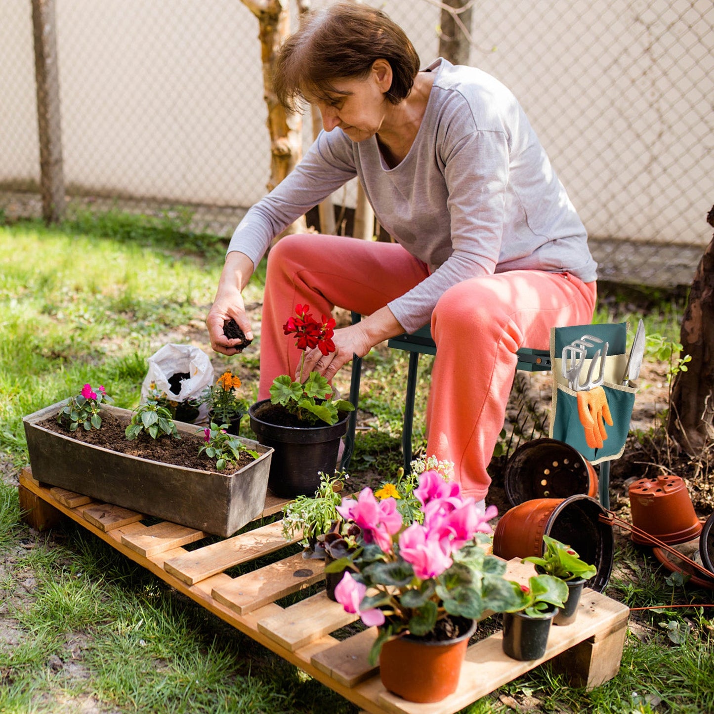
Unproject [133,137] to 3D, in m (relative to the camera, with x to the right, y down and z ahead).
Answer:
(-1.98, -1.94, 6.67)

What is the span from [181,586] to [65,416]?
0.69 metres

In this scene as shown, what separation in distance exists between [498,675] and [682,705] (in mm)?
505

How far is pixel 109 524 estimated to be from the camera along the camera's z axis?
1.93 meters

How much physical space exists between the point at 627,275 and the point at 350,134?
2.97 meters

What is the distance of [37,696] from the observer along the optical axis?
1.57 metres

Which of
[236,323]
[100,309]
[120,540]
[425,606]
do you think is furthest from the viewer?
[100,309]

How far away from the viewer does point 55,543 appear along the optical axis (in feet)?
7.05

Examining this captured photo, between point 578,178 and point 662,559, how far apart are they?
3385mm

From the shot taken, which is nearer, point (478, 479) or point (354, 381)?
point (478, 479)

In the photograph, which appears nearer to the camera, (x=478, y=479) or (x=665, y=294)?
(x=478, y=479)

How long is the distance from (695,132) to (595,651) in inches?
152

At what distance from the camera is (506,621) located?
4.88 feet

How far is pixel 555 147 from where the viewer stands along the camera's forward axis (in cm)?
493

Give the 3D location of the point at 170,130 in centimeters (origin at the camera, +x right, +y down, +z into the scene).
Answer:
(-159, -194, 644)

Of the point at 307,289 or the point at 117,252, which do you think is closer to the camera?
the point at 307,289

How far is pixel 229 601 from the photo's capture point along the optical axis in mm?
1633

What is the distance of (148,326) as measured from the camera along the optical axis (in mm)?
3865

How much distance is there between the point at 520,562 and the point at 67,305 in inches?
124

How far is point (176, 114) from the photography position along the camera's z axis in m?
6.38

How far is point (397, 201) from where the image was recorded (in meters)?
2.30

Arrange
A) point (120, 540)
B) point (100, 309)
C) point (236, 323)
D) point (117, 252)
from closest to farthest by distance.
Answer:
point (120, 540) < point (236, 323) < point (100, 309) < point (117, 252)

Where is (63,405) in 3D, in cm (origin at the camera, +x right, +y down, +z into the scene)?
(-87, 14, 222)
